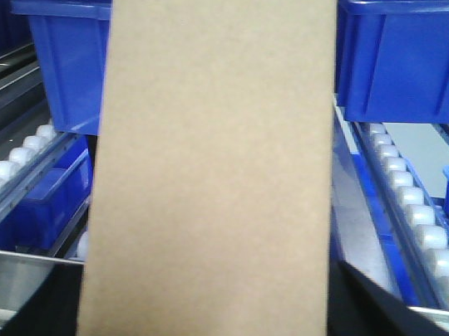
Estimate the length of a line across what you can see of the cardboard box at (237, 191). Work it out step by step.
Physical size ≈ 5.0 cm
Endpoints: (93, 187), (329, 195)
Apparent size = √((329 - 93)² + (195 - 187)²) = 236 px
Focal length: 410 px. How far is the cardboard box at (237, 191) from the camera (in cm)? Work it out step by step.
Depth = focal length · physical size / apparent size = 410 · 5.0 / 236 = 8.7 cm
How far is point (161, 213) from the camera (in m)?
0.087
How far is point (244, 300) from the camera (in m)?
0.085
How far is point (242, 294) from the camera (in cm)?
8.5
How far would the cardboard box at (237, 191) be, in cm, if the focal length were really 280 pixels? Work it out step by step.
Depth = focal length · physical size / apparent size = 280 · 5.0 / 236 = 5.9 cm
